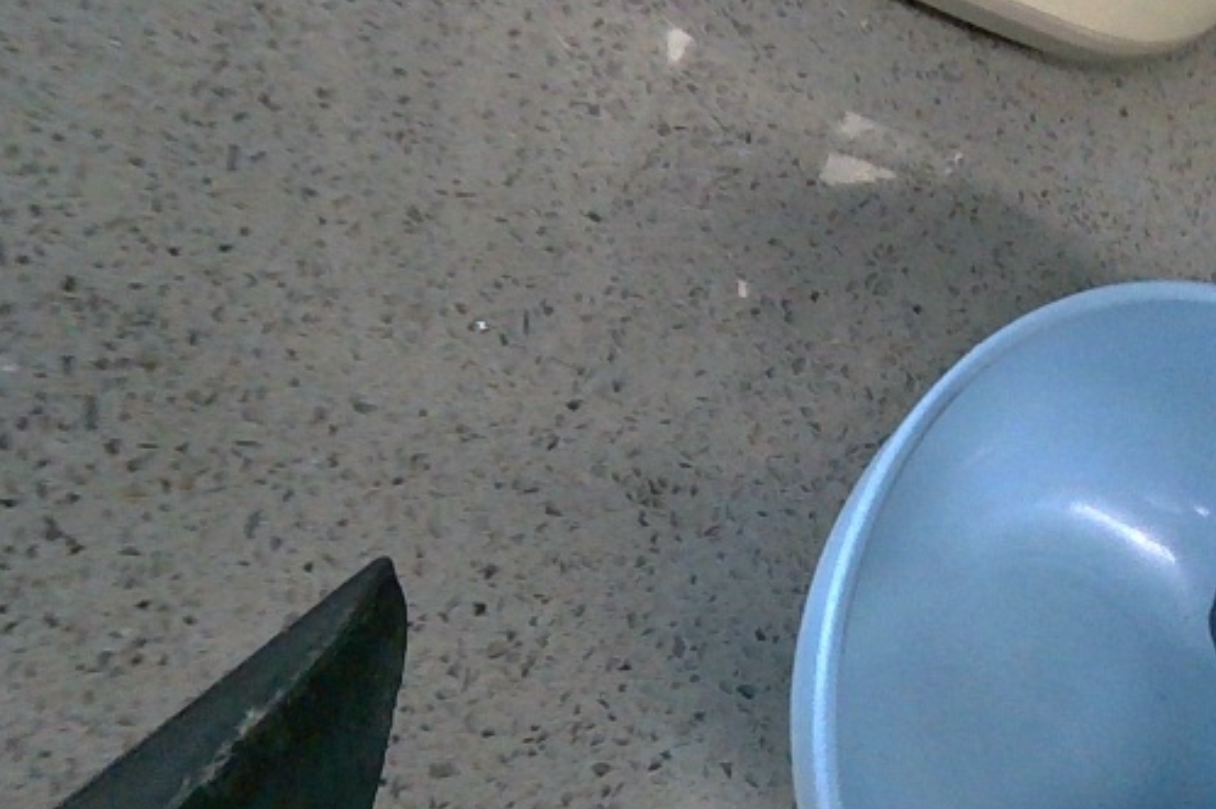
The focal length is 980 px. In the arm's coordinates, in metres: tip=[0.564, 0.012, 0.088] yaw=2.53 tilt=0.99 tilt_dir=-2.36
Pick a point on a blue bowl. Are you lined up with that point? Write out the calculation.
Blue bowl: pixel (1027, 773)
Where the gripper would land, going straight down: (641, 687)
Offset right in the picture ≈ 0.073 m
Offset up in the picture ≈ -0.011 m
Picture right, in the arm's axes = (cos(yaw), sin(yaw)) = (cos(2.53), sin(2.53)) = (-0.819, 0.574)
Picture up, in the arm's axes = (-sin(yaw), cos(yaw)) = (-0.574, -0.819)
Move = offset right × picture right + offset up × picture up = 0.073 × (-0.819, 0.574) + (-0.011) × (-0.574, -0.819) = (-0.053, 0.051) m
Goal = tip + move = (0.564, 0.012) + (-0.053, 0.051) = (0.511, 0.063) m
Distance to move = √((-0.053)² + 0.051²) = 0.074 m
Lined up (within 0.02 m)? 0.074 ≥ 0.02, so no
